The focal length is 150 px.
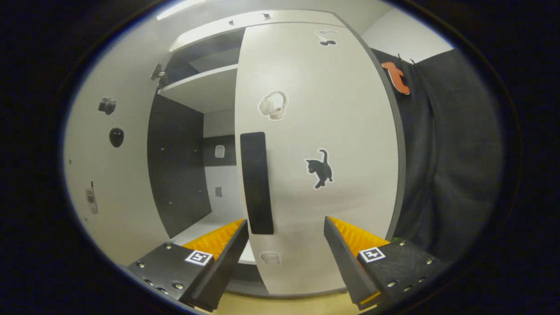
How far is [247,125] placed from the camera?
0.198 metres

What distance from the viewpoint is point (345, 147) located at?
0.191 m

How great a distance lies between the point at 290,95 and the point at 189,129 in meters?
0.373

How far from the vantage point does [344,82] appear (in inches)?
7.44

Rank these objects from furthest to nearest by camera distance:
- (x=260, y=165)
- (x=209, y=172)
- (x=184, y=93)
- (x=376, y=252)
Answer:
(x=209, y=172) → (x=184, y=93) → (x=260, y=165) → (x=376, y=252)

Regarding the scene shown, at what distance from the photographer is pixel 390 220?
18.3 centimetres

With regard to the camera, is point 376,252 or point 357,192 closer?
point 376,252

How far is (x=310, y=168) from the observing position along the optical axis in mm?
195

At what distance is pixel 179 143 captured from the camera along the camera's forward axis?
0.349 metres

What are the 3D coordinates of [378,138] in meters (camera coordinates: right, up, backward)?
(0.150, 0.034, -0.186)

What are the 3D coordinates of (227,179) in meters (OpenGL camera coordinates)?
(-0.187, -0.089, -0.495)

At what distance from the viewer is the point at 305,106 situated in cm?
19.4

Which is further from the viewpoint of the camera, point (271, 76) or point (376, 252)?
point (271, 76)

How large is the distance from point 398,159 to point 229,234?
0.260 metres

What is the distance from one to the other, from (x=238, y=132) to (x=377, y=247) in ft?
0.703

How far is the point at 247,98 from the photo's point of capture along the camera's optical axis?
0.198 metres

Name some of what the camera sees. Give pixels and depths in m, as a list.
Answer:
- shelf [205,85]: 0.295 m
- cat sticker [320,167]: 0.194 m

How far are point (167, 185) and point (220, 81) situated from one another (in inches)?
12.63
